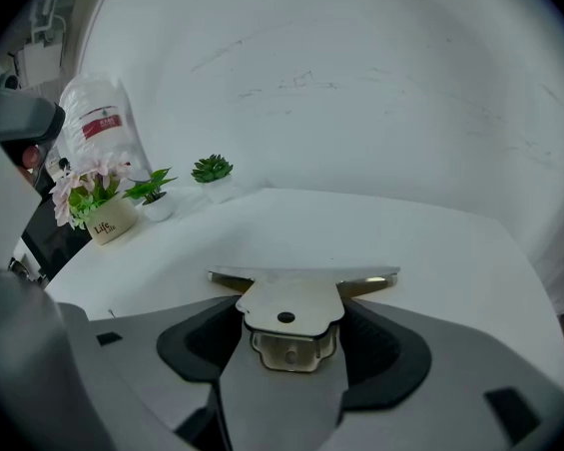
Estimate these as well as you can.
Input: I'm trying to tell which is farther from the camera, the surface at <317, 153> or the surface at <352, 118>.
Output: surface at <317, 153>
Input: What's nearer the camera in this picture, the surface at <202, 131> or the surface at <157, 284>?
Output: surface at <157, 284>
Input: Estimate depth: the surface at <229, 130>. Answer in inches.
Output: 12.2
Input: I'd like the distance from the camera to the surface at <308, 183>. Answer in inches.
Output: 12.3
Input: How far is the surface at <288, 168> from me, looking through this camera? Answer in inches.
Output: 12.3
